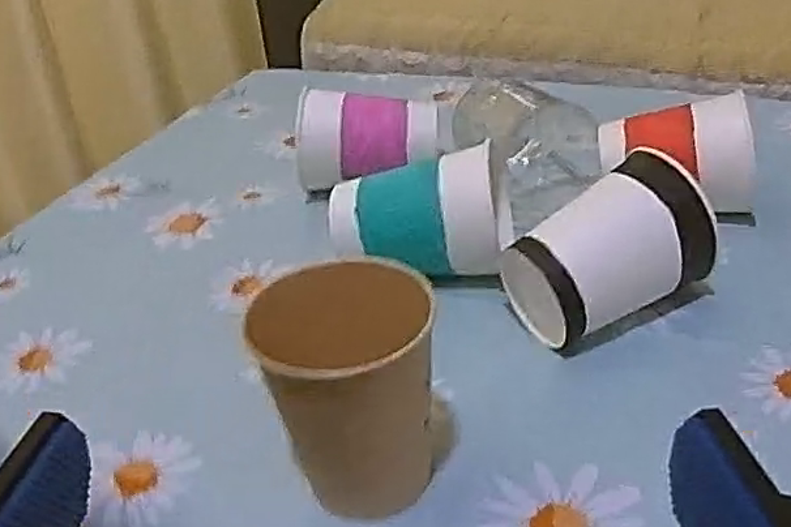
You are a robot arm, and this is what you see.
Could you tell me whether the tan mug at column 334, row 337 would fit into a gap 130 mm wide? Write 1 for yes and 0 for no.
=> 1
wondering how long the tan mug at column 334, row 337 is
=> About 101 mm.
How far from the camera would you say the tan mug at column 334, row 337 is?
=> About 313 mm.
